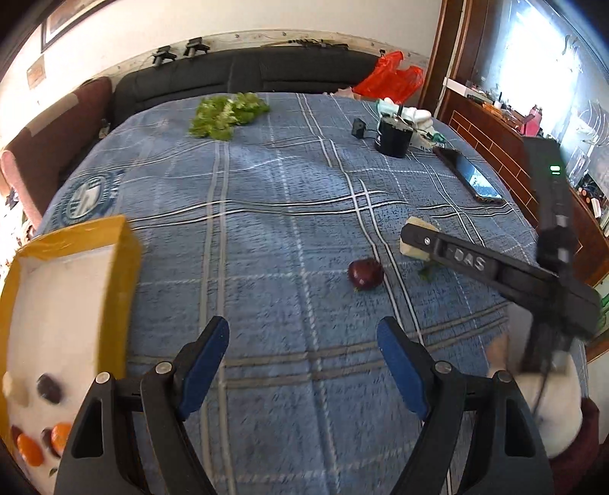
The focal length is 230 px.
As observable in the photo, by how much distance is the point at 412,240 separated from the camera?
181 millimetres

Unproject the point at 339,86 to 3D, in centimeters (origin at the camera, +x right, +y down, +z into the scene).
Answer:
(21.1, -99.0, 109.0)

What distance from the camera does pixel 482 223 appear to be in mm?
249

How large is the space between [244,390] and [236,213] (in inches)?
6.30

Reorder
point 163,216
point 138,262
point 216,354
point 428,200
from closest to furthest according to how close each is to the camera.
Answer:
point 216,354 < point 138,262 < point 163,216 < point 428,200

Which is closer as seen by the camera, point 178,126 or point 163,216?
point 163,216

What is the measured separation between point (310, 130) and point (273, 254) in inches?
10.61

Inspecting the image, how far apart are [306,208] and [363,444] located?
0.710 ft

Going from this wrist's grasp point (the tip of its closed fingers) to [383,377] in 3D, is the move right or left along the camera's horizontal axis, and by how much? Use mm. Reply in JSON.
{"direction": "right", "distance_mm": 58}

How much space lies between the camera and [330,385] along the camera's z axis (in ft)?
0.461

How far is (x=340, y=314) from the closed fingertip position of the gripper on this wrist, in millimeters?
52

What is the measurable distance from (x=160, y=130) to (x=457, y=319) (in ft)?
1.785

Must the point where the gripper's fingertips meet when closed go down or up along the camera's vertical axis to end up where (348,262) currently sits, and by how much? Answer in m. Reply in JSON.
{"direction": "up", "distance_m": 0.030}

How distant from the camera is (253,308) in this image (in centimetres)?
17.1

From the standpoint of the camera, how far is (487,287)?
19.4 centimetres

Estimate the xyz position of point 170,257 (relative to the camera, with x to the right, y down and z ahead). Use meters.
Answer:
(-0.122, 0.001, 0.190)

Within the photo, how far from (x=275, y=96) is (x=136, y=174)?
363 mm

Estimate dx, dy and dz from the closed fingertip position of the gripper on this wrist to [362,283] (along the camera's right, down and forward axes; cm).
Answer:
(4.7, -1.3, 4.8)

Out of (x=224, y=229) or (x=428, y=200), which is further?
(x=428, y=200)

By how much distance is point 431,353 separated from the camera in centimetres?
15.6

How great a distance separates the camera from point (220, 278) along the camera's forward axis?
0.184 metres

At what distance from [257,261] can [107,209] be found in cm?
22.8

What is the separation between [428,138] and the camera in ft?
1.277

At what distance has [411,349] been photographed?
8.1 centimetres

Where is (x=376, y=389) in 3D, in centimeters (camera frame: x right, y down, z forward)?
(5.1, 9.3, 13.9)

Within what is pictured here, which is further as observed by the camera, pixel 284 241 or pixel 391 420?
pixel 284 241

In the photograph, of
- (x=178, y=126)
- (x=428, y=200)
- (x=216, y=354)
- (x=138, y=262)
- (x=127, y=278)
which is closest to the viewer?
(x=216, y=354)
